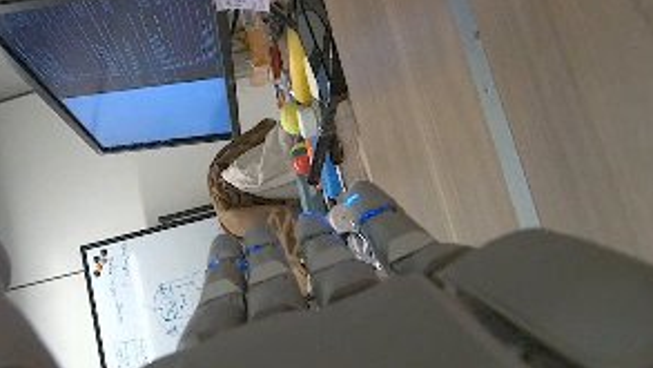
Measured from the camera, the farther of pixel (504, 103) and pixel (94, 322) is pixel (94, 322).
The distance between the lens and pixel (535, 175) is 10 in.
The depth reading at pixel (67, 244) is 89 in.
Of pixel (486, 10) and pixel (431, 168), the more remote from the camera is pixel (431, 168).
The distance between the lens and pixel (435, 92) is 13 in.
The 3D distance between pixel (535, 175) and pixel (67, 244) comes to 96 in.
